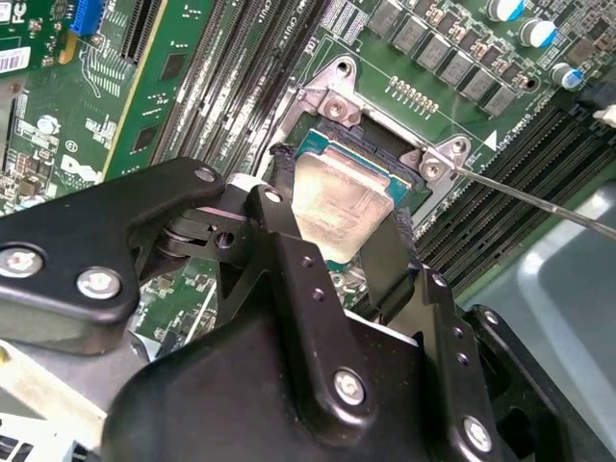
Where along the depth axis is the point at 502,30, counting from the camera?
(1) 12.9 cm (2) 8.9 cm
(1)
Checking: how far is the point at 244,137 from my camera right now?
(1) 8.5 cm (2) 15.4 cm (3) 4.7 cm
(2)
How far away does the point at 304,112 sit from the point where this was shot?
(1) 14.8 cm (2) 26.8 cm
(1)
